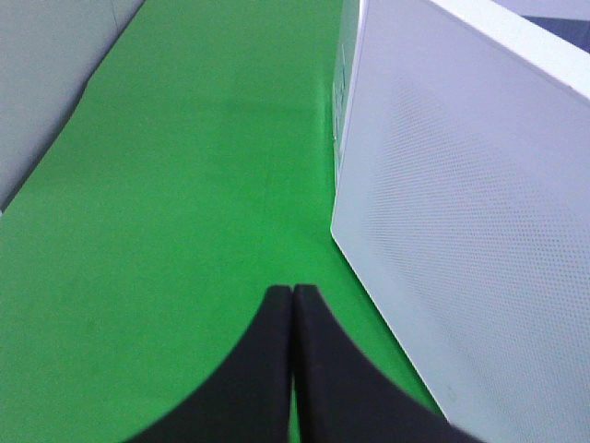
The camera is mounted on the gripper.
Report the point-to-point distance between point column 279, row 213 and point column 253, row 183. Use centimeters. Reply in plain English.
Between point column 279, row 213 and point column 253, row 183, the distance is 5.2 cm.

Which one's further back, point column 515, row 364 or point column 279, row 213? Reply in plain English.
Out of point column 515, row 364 and point column 279, row 213, the one further from the camera is point column 279, row 213.

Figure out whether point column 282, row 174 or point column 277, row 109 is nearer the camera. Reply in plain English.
Between point column 282, row 174 and point column 277, row 109, the nearer to the camera turns out to be point column 282, row 174.

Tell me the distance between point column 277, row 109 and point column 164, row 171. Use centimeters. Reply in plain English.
The estimated distance from point column 164, row 171 to point column 277, row 109 is 16.4 cm.

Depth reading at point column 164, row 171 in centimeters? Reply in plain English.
The depth at point column 164, row 171 is 48.9 cm.

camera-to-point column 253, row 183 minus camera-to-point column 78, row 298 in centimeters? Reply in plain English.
Depth-wise, point column 253, row 183 exceeds point column 78, row 298 by 9.5 cm.

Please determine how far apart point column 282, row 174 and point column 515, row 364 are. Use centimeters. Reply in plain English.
Point column 515, row 364 lies at a distance from point column 282, row 174 of about 30.5 cm.

